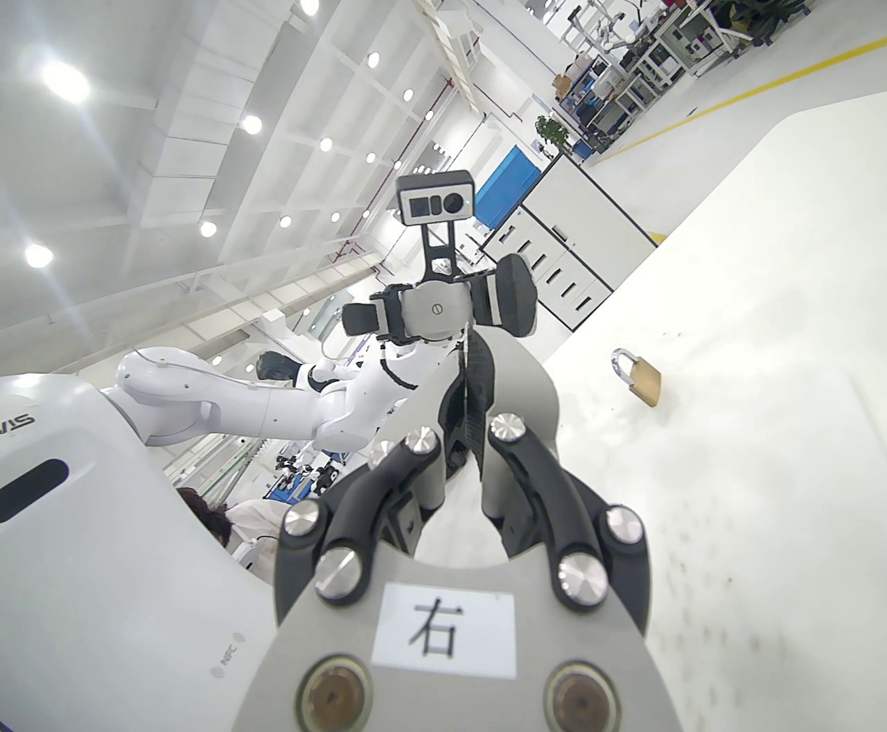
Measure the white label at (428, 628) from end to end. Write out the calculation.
Real span: about 2.2 cm
Opposite edges: (377, 624), (515, 637)
Span in the image = sqrt((515 - 377)^2 + (637 - 624)^2) = 139 px
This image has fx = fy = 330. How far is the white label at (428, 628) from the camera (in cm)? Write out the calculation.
Distance = focal length * real span / span in the image = 330 * 2.2 / 139 = 5.2 cm
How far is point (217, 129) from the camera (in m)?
3.27
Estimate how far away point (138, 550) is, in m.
0.28
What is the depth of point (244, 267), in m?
5.04
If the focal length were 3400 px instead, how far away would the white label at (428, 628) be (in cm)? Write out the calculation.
Distance = focal length * real span / span in the image = 3400 * 2.2 / 139 = 53.8 cm
